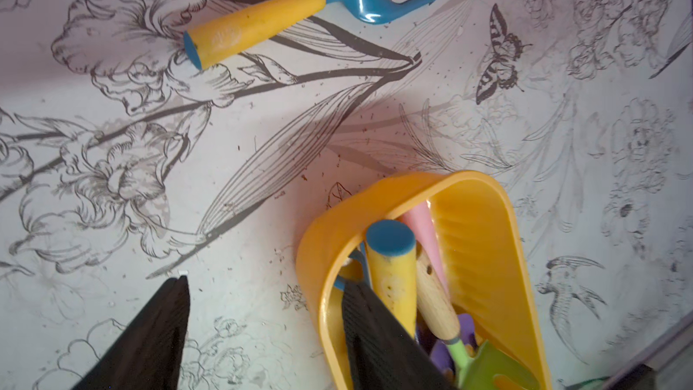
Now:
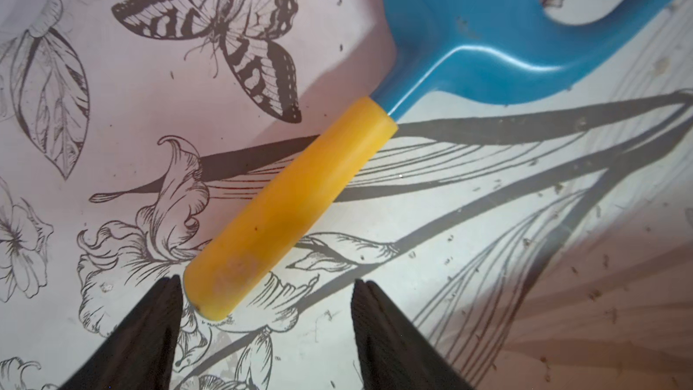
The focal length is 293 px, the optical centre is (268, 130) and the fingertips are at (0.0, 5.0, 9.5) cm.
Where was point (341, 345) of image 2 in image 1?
[252, 125]
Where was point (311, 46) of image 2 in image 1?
out of view
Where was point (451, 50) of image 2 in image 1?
out of view
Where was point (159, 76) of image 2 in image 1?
out of view
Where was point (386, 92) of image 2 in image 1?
out of view
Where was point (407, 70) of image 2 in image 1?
out of view
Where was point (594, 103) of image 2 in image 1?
[386, 48]
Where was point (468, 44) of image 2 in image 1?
out of view
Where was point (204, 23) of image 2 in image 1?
out of view
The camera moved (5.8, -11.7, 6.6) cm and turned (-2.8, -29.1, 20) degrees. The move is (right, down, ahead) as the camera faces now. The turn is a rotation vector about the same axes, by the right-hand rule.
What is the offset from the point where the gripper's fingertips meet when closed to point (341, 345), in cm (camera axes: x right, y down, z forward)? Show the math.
Match in image 1: (252, 125)
Lens distortion: small
Without the rotation = (252, 125) rotated by (2.8, 29.1, -20) degrees = (404, 88)
Shift in y = 88 - 345 = -257 px
Pixels from centre = 88 - 130 = -42 px
Depth = (focal length * move down - pixels from centre * move ahead) / shift = (293 * (-11.7) - (-42) * 6.6) / (-257) = (-3428.1 - (-277.2)) / (-257) = -3150.9 / (-257) = 12.3 cm
Right of the camera ~ 3.1 cm
Down from the camera ~ 8.5 cm
From the fingertips = (right, down, depth) - fingertips = (3.1, 8.5, 12.3) - (0.0, 5.0, 9.5) = (3.1, 3.5, 2.8) cm
Is that point where the fingertips would close? no
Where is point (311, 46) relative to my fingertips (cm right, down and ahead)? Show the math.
Match in image 1: out of view, so can't triangulate
Depth by eye ~ 12.1 cm
Right of the camera ~ 1.8 cm
Down from the camera ~ -3.3 cm
From the fingertips = (right, down, depth) - fingertips = (1.8, -3.3, 12.1) - (0.0, 5.0, 9.5) = (1.8, -8.3, 2.6) cm
Is that point where the fingertips would close? no
